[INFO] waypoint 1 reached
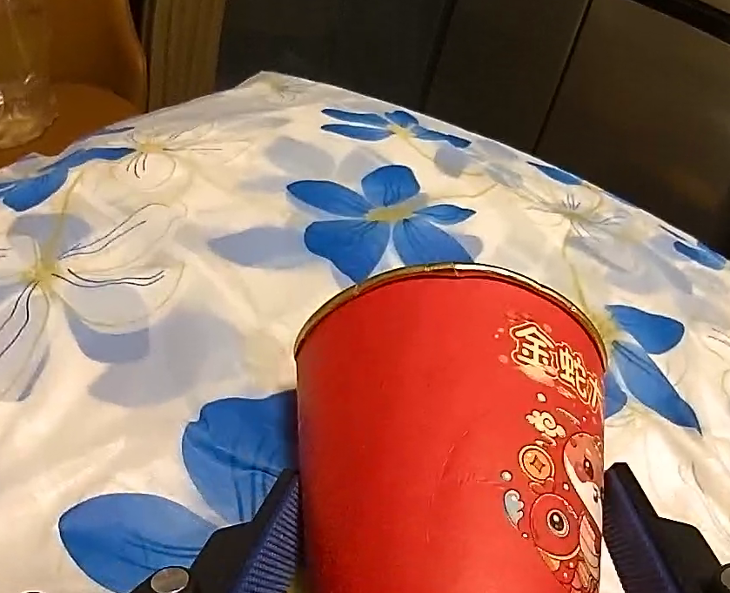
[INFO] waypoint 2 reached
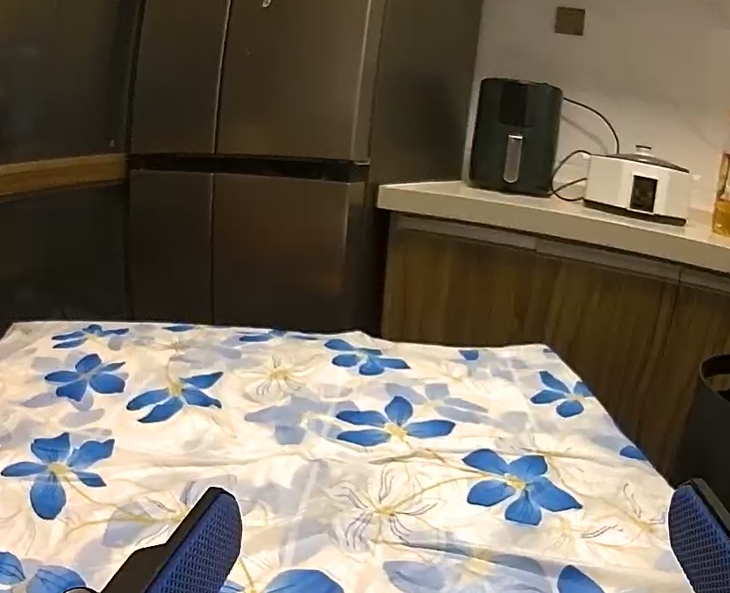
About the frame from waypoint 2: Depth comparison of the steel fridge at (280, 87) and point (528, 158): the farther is point (528, 158).
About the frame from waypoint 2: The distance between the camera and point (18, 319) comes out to 1.147 m.
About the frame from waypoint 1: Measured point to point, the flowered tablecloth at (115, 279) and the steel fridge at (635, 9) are 0.834 m apart.
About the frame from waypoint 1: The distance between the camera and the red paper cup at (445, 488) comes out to 0.083 m.
